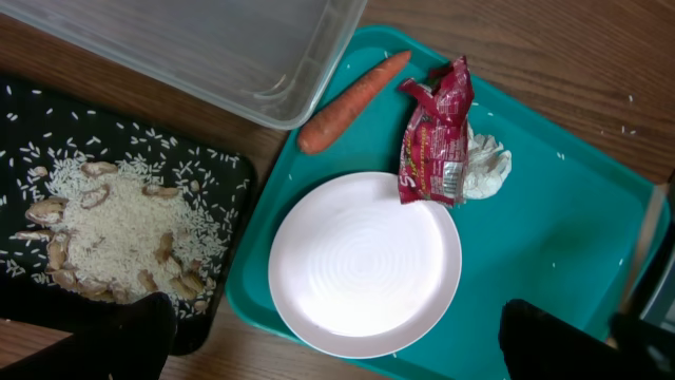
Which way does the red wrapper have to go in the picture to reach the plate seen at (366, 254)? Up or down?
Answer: down
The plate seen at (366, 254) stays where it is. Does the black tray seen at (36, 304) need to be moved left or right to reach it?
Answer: right
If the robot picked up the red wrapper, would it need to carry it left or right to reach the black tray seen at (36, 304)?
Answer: left
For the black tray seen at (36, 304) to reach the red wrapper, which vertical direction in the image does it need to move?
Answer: up
